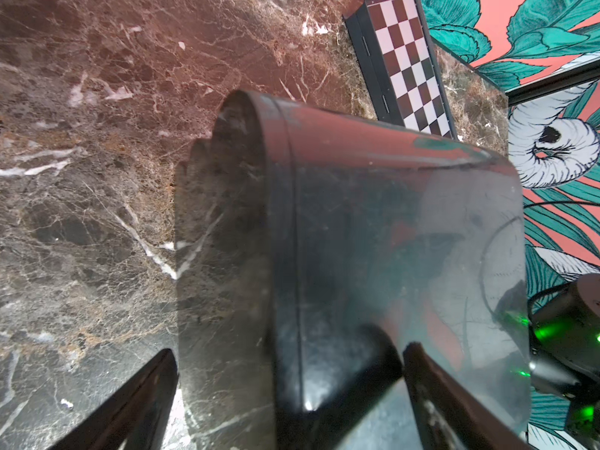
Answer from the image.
### how much behind the point at (399, 410) is the point at (513, 58)
Around 0.461 m

### Which of these is closer to the viewer: the point at (556, 355) or the point at (578, 122)?
The point at (556, 355)

### What depth would a depth sensor at the camera report for the point at (92, 15)?
Around 0.189 m

### The point at (148, 78) and the point at (513, 58): distance?
Around 0.726 m

### Depth of the point at (78, 101) from the viewer?
Around 0.184 m

### In this picture, how far from the camera is the point at (148, 78)?
Around 0.211 m

### How far is the point at (556, 355) to the point at (399, 410)?
Around 0.222 m

